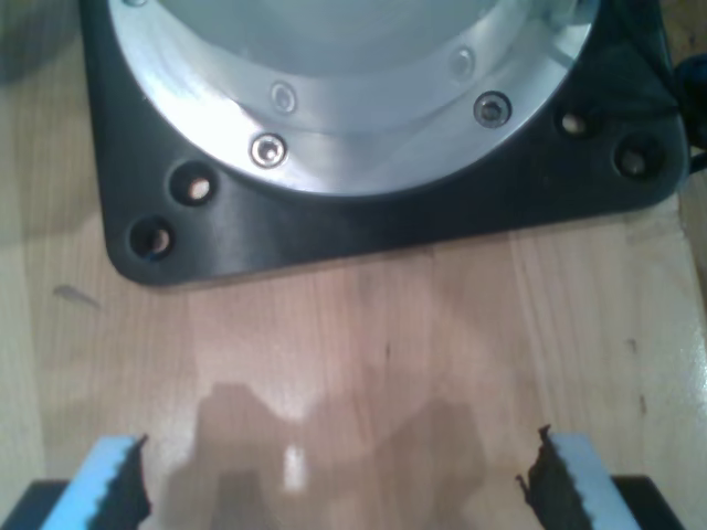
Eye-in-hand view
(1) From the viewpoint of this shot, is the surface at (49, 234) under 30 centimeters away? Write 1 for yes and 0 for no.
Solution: 1
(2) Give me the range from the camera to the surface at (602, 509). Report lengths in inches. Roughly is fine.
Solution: 4 inches
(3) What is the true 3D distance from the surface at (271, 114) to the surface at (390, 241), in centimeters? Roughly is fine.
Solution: 5 centimeters
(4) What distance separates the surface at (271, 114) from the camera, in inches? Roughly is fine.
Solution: 5 inches
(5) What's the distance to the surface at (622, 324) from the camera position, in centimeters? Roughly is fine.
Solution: 17 centimeters
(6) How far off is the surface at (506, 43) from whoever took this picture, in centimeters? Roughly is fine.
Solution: 11 centimeters
